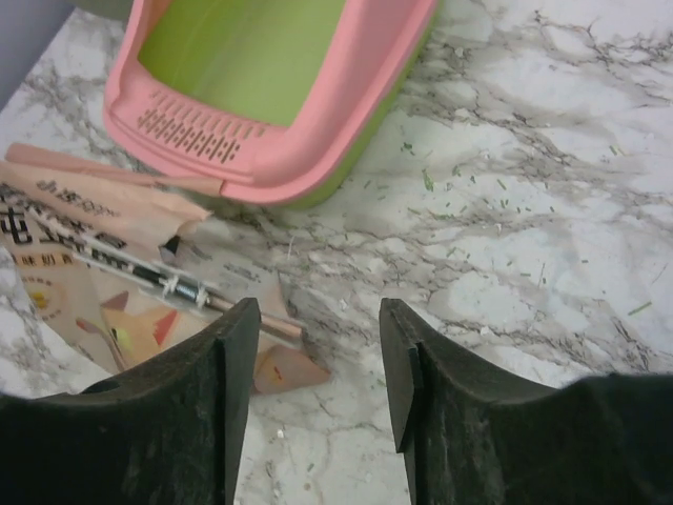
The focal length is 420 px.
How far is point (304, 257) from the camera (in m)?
0.398
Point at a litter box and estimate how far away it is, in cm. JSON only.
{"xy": [263, 97], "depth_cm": 46.7}
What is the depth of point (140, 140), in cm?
37.8
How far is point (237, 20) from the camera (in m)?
0.509
